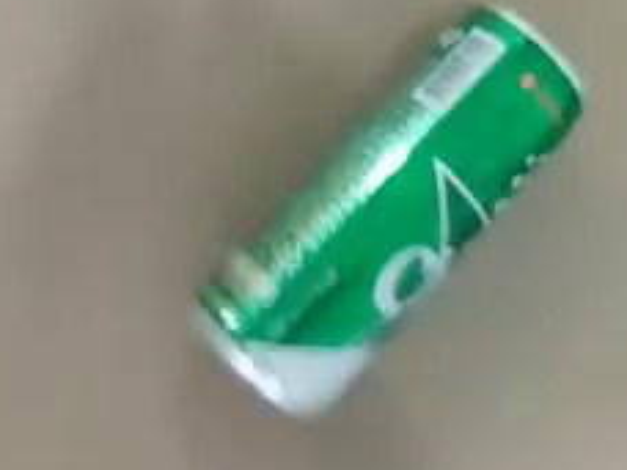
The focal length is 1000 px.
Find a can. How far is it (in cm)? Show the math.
Position in the image: (394, 204)
Endpoints: (240, 376), (544, 39)
Size in pixels = √((544 − 240)² + (376 − 39)²) = 454 px
Actual size ≈ 13.5 cm
Depth = focal length × actual size / size in pixels = 1000 × 13.5 / 454 = 29.7 cm
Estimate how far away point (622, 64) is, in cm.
35.9
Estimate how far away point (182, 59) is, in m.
0.317
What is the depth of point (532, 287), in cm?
35.2
